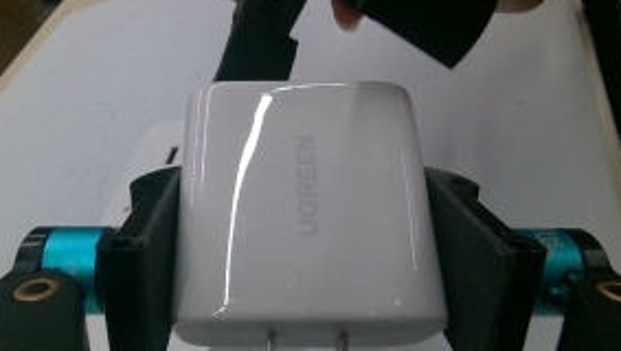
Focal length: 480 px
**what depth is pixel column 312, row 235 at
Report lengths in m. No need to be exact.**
0.08 metres

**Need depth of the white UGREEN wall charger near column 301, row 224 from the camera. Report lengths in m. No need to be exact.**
0.08 metres

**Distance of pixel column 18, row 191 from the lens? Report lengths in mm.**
335 millimetres

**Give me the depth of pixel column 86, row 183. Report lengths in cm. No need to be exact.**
31 centimetres

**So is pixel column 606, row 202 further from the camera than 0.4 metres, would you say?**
no

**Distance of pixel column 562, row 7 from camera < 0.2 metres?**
no

